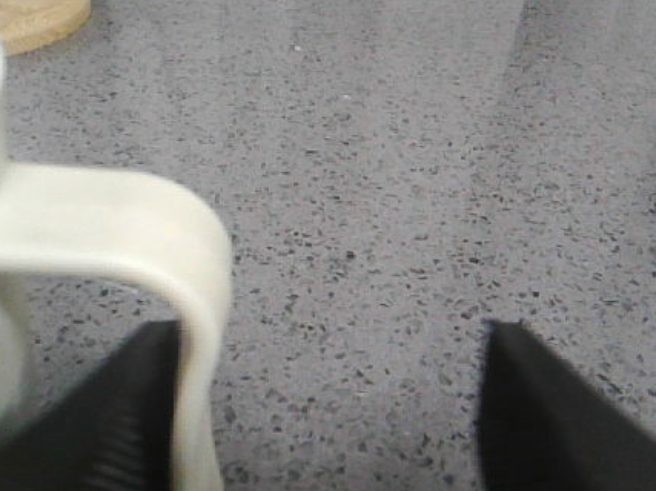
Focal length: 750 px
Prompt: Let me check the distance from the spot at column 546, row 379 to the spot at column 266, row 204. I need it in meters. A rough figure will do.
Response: about 0.16 m

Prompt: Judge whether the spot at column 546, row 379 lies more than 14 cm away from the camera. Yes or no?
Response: no

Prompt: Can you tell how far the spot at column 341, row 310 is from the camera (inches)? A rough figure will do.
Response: about 8 in

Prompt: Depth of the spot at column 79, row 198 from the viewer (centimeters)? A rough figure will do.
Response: about 9 cm

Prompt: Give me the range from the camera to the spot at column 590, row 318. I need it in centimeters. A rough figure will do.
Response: about 21 cm

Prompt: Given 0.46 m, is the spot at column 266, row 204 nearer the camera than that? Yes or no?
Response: yes

